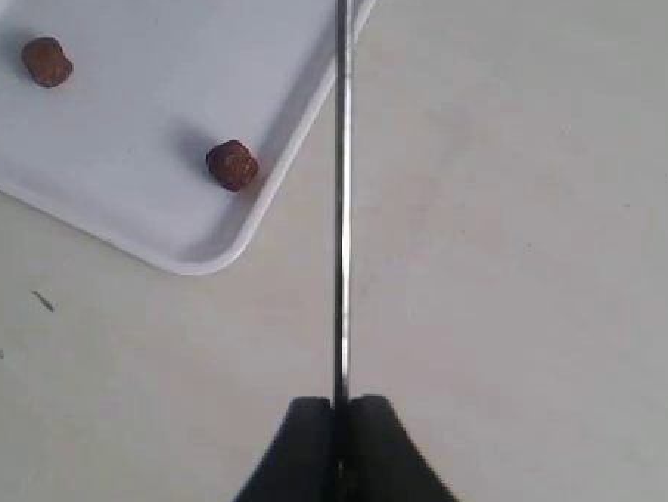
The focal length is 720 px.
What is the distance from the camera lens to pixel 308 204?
15.13 inches

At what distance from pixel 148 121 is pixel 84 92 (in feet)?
0.124

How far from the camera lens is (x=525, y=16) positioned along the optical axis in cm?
41.3

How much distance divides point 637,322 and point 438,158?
0.438 feet

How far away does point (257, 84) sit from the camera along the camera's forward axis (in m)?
0.395

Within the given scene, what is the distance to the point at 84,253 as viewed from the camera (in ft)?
1.229

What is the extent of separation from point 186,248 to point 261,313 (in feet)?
0.168

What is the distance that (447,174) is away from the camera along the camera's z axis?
1.284ft

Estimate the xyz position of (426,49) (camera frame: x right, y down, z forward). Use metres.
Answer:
(0.052, -0.112, 0.406)

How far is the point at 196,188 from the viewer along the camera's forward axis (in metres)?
0.381

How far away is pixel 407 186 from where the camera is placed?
0.389 meters

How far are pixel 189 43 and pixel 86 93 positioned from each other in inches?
2.42

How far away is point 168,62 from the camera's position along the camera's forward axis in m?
0.396

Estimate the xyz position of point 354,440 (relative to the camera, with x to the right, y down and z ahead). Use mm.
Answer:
(3, 26, 100)

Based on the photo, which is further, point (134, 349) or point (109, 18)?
point (109, 18)

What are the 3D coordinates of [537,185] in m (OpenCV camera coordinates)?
(0.109, -0.035, 0.392)

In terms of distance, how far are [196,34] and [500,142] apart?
0.579ft

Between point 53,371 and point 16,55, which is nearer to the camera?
point 53,371

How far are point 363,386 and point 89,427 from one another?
13.6cm

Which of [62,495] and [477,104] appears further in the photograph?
[477,104]

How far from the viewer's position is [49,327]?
366 millimetres
